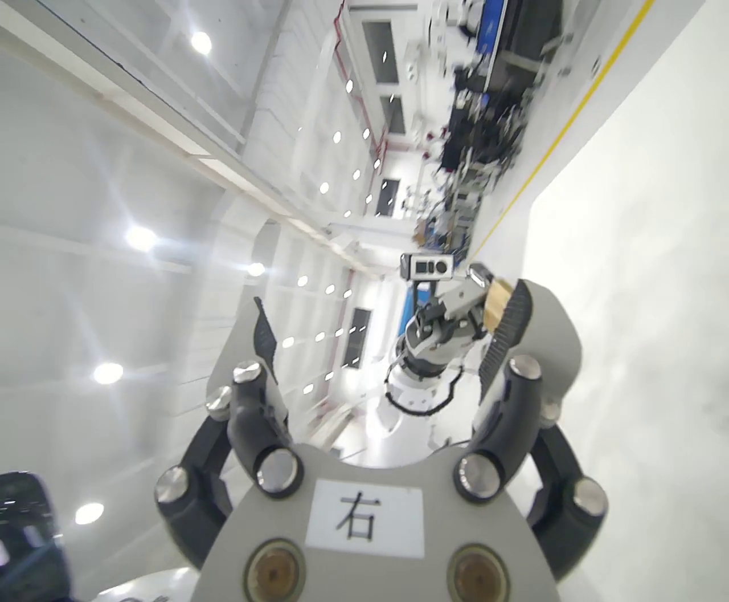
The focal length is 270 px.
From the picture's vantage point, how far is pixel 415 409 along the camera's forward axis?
32.0 cm

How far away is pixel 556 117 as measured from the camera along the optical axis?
8.758 feet

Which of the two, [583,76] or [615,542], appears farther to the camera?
[583,76]

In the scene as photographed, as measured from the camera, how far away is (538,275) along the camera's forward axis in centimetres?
57.6

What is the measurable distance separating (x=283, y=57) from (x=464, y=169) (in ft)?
11.158

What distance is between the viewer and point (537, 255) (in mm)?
601

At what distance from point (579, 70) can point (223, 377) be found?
3.449m

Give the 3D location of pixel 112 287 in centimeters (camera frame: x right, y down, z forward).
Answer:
(-259.5, 1.7, 260.8)

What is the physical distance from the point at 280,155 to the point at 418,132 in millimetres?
3541

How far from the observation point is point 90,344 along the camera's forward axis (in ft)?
8.153

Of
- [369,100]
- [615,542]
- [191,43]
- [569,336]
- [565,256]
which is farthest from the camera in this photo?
[369,100]

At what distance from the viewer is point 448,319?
25.4 centimetres

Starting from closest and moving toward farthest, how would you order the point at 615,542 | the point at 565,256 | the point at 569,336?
the point at 569,336
the point at 615,542
the point at 565,256

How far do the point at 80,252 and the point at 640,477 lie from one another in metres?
3.628

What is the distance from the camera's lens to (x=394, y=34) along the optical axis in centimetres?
481.8

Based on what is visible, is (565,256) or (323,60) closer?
(565,256)

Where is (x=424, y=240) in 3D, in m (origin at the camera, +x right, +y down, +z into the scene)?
(1.202, -0.964, 5.722)

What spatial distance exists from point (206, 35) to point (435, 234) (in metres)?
4.815

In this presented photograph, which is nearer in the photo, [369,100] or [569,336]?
[569,336]

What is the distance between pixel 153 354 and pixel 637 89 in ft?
13.481

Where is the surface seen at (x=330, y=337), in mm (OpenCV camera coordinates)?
(-882, 1247, 6697)

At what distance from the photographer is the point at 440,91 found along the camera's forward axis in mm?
5181

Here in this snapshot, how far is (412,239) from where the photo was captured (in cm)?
555.1
